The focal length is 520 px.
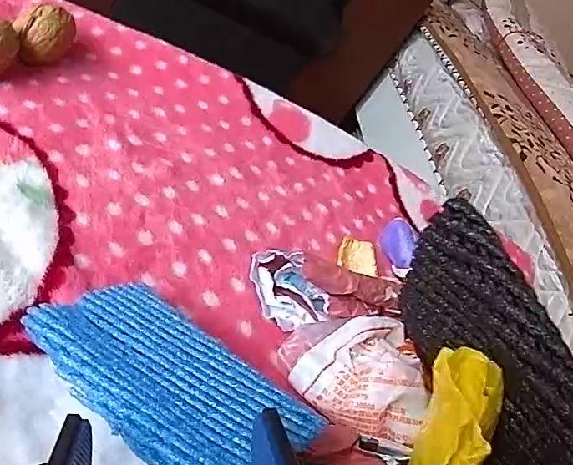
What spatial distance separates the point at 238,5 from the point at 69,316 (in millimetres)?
1220

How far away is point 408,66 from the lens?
1304mm

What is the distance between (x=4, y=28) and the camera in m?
0.209

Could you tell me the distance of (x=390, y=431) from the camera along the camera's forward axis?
0.175 metres

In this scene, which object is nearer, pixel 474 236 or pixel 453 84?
pixel 474 236

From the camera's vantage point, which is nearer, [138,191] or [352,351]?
[352,351]

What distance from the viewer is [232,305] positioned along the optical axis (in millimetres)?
215

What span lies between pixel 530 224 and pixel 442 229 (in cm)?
70.0

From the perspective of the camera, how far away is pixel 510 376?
0.144 metres

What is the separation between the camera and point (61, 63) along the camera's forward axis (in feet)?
0.842

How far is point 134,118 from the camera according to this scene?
0.259m

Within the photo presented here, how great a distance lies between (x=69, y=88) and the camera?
0.810 ft

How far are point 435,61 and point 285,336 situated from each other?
3.772 feet

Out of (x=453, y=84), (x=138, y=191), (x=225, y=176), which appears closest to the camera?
(x=138, y=191)

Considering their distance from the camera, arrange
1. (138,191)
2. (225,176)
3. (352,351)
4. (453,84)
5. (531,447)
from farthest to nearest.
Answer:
(453,84)
(225,176)
(138,191)
(352,351)
(531,447)

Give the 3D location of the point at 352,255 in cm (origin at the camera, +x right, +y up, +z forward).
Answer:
(3.5, -1.1, 26.5)

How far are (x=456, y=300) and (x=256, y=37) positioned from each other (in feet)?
4.107

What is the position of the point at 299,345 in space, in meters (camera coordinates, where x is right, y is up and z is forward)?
(0.006, -0.044, 0.202)

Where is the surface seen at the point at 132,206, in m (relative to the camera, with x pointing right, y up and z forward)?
(-0.067, 0.012, 0.218)

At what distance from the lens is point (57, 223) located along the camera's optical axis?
0.619ft

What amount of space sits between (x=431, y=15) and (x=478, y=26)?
0.293 metres

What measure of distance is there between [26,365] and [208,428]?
2.51 inches

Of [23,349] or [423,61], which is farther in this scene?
[423,61]
